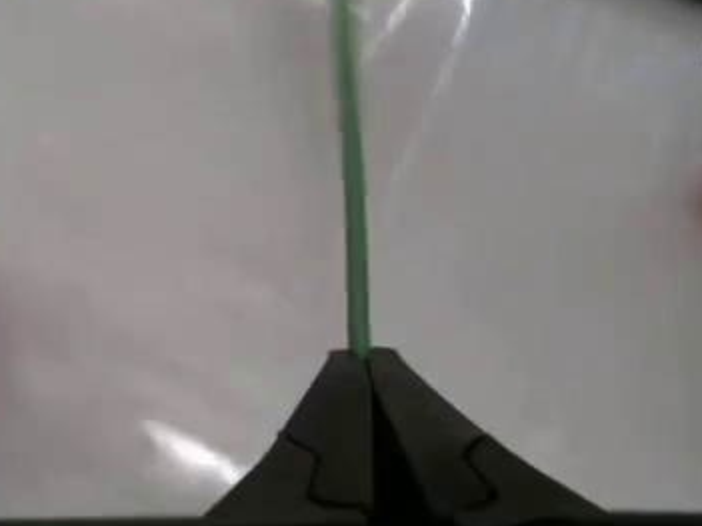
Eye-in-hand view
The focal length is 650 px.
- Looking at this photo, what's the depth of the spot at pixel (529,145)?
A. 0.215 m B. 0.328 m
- A. 0.215 m
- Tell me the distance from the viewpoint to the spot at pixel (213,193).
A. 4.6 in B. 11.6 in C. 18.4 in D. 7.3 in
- D. 7.3 in
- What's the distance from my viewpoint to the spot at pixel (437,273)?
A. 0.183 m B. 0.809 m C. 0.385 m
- A. 0.183 m
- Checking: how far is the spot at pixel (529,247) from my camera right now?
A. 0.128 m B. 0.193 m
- B. 0.193 m
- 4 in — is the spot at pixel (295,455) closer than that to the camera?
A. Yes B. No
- A. Yes
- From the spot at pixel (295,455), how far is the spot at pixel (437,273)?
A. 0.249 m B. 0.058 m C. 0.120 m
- C. 0.120 m
